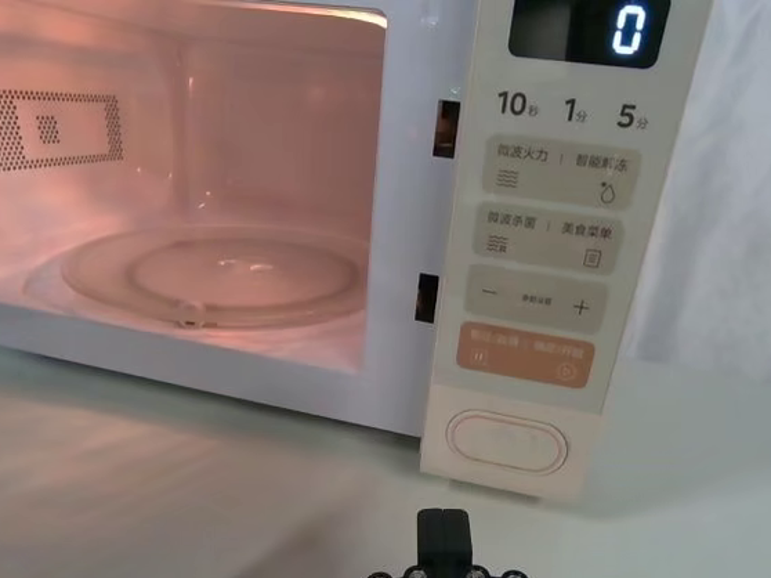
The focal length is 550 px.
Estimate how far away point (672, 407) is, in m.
0.417
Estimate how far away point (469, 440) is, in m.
0.267
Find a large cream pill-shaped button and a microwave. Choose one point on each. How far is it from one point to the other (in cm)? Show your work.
Large cream pill-shaped button: at (521, 445), depth ≈ 26.2 cm
Microwave: at (202, 151), depth ≈ 55.7 cm
Difference across the image ≈ 36.7 cm
Depth difference = 55.7 − 26.2 = 29.5 cm
Distance = √(difference across the image² + depth difference²) = √(36.7² + 29.5²) = 47.1 cm
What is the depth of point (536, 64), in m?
0.200
